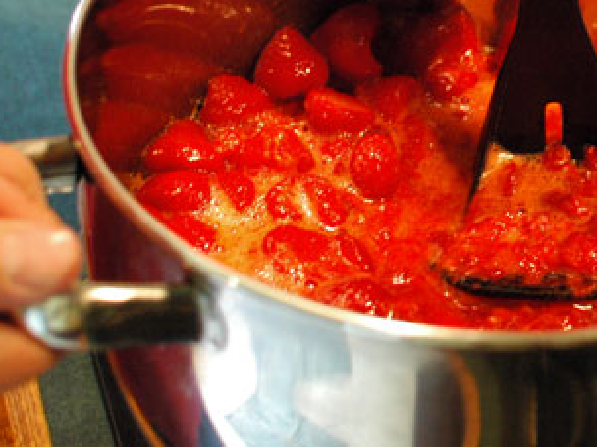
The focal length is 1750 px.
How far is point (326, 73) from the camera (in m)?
0.581
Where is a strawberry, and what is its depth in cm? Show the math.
Pixel: (438, 49)
Edge pixels: (393, 22), (476, 75)
Span in pixels = √((476 - 393)² + (75 - 22)²) = 98 px
Actual span ≈ 3.3 cm
Distance = focal length × actual span / span in pixels = 1750 × 3.3 / 98 = 58.9 cm
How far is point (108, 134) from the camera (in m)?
0.529
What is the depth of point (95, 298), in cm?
38.3
